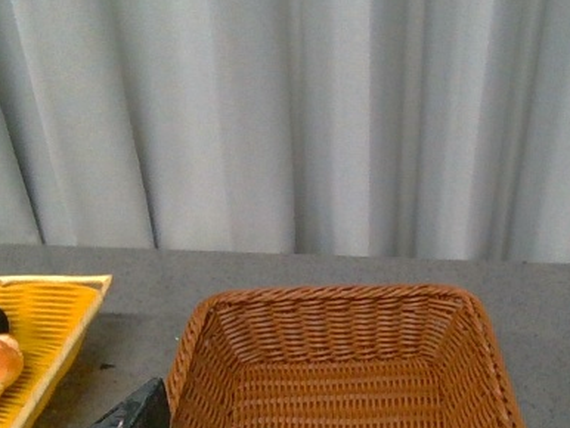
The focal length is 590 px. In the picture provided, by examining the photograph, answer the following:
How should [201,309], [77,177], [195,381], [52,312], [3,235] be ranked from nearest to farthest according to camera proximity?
[195,381]
[201,309]
[52,312]
[77,177]
[3,235]

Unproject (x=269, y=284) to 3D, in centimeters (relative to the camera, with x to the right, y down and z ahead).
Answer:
(-1.6, 7.7, 64.8)

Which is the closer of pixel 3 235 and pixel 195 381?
pixel 195 381

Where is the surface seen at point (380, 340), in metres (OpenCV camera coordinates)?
(0.082, 0.110, 0.499)

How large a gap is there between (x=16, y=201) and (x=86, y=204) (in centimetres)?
9.0

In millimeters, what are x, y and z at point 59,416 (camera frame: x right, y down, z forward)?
(-181, 164, 484)

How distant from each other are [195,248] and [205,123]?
0.535ft

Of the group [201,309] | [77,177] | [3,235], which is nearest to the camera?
[201,309]

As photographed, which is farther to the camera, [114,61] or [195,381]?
[114,61]

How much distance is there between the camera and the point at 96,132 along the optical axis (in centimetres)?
65.4

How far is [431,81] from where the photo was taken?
625mm

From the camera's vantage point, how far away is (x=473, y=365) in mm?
424

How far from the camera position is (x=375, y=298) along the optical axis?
0.493 m

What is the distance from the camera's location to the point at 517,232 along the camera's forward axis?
0.681 m

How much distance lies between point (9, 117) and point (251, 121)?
0.918 feet

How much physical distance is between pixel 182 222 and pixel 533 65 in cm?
42.9

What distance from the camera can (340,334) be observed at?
1.641 ft

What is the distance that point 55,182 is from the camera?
2.343 ft

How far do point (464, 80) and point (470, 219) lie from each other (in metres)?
0.156

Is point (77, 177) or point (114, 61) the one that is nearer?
point (114, 61)

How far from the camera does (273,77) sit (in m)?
0.621

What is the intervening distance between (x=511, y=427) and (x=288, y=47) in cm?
42.9

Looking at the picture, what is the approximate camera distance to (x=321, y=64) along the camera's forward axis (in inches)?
24.37
